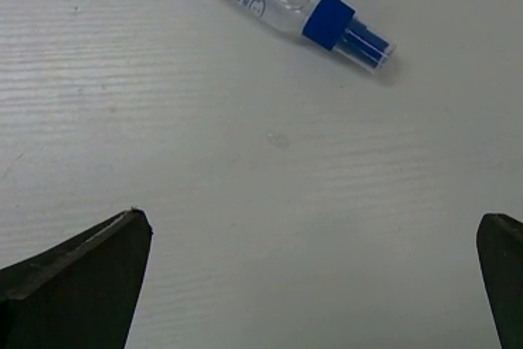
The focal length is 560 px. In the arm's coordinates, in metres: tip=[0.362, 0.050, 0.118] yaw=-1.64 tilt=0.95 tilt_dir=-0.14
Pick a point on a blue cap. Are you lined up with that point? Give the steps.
Blue cap: at (335, 27)
Where the gripper would land if it went straight down: (291, 212)
Error right in the image ≈ 0.018 m
Error up in the image ≈ 0.082 m
Image right, in the arm's axes = (cos(yaw), sin(yaw)) = (cos(-1.64), sin(-1.64)) = (-0.069, -0.998)
Image up, in the arm's axes = (-sin(yaw), cos(yaw)) = (0.998, -0.069)
Move = error right · image right + error up · image up = 0.018 · (-0.069, -0.998) + 0.082 · (0.998, -0.069) = (0.081, -0.024) m
Target = tip + move = (0.362, 0.050) + (0.081, -0.024) = (0.443, 0.026) m
Distance to move = √(0.081² + (-0.024)²) = 0.084 m
Lined up (within 0.02 m)? 0.084 ≥ 0.02, so no
